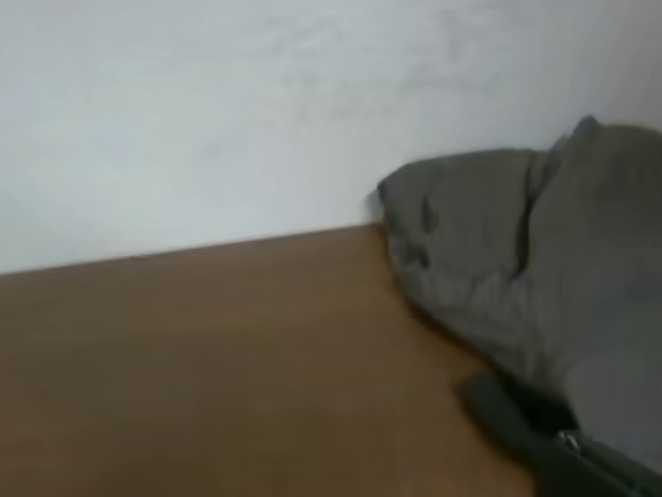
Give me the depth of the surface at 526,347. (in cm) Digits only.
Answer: 39.7
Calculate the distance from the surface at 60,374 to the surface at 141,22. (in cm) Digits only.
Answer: 30.7
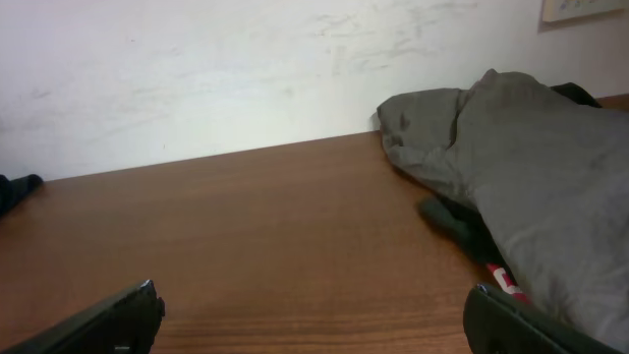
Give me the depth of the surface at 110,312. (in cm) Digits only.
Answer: 7.2
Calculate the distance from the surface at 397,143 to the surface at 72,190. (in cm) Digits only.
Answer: 60.8
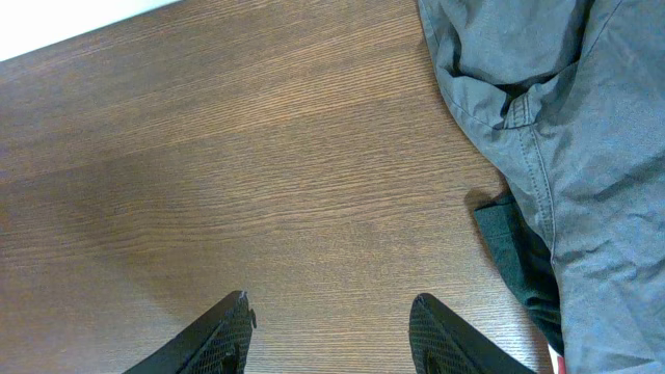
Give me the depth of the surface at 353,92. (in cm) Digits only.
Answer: 30.9
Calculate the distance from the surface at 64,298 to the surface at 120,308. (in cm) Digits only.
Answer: 7.9
